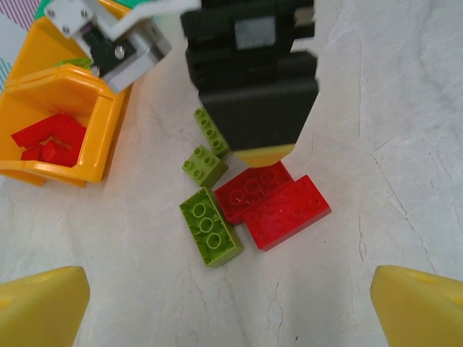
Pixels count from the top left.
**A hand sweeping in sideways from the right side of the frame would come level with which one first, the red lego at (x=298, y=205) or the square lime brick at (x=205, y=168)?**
the red lego

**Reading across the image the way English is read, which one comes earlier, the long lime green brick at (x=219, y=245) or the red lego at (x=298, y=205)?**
the long lime green brick

